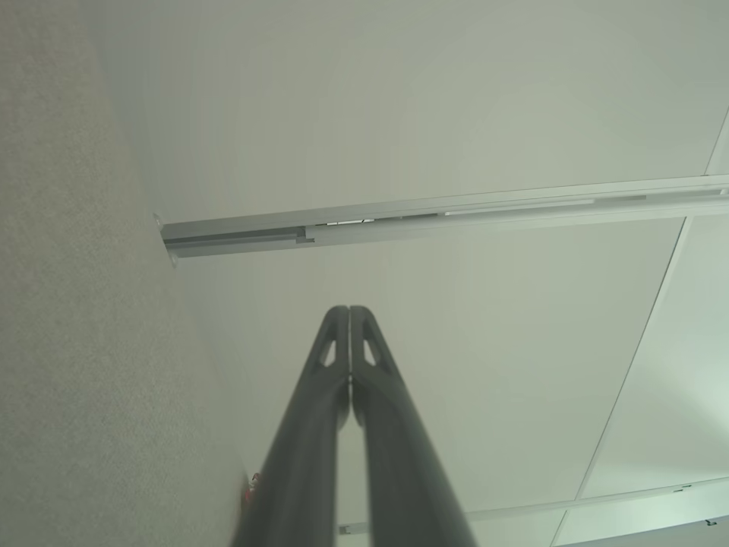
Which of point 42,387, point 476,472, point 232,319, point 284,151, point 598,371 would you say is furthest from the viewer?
point 476,472

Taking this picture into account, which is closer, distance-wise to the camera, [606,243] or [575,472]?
[606,243]

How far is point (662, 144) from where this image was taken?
669 mm

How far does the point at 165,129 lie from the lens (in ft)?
1.863

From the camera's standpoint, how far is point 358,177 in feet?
2.099

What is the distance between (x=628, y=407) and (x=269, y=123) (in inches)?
44.04

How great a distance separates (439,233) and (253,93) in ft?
1.298

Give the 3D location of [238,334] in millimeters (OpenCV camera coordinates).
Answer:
(-266, 128, 770)

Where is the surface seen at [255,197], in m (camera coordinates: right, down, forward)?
(-0.186, -0.130, 0.635)

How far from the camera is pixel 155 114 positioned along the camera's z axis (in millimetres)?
556

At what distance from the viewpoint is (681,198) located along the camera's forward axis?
71.8 cm

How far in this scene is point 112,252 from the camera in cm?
27.1

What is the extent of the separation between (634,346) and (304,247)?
2.680ft

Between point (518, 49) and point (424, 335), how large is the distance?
0.546 metres

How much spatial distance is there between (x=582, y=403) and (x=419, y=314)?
54.8 centimetres

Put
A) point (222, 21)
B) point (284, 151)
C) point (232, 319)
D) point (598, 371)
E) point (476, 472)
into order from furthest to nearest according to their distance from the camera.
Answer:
point (476, 472) > point (598, 371) > point (232, 319) > point (284, 151) > point (222, 21)

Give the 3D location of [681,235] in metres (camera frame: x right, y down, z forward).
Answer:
(0.652, -0.078, 0.766)

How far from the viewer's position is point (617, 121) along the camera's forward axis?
641 mm

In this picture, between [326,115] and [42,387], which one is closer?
[42,387]

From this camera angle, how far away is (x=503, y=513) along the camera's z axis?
1.157m

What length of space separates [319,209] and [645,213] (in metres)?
0.623

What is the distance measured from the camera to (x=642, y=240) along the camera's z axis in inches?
30.11

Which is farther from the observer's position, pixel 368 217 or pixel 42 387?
pixel 368 217
